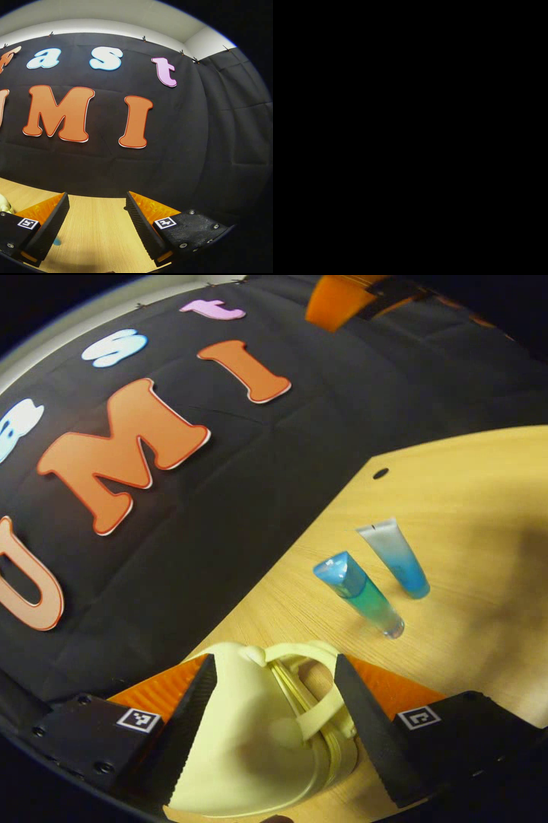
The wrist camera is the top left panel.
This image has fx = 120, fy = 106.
### the surface at x=95, y=203 or the surface at x=148, y=64 nearer to camera
Reply in plain English.
Of the surface at x=95, y=203 and the surface at x=148, y=64, nearest the camera position is the surface at x=95, y=203.

### At what distance from the camera does the surface at x=170, y=108 appear? Reply in plain English.
The distance from the camera to the surface at x=170, y=108 is 72.0 centimetres.

### What depth would a depth sensor at the camera report for the surface at x=19, y=104? Reply in plain English.
From where the picture was taken, the surface at x=19, y=104 is about 38.7 centimetres away.

